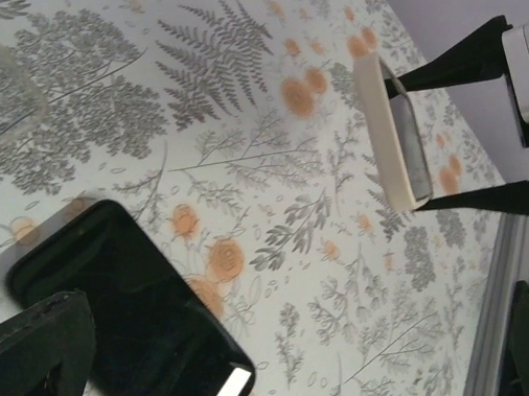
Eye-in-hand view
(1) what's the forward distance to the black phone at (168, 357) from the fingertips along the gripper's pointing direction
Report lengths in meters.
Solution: 0.106m.
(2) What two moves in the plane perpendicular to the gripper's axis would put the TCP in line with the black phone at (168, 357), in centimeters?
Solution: 7.4cm to the left, then 13.7cm down.
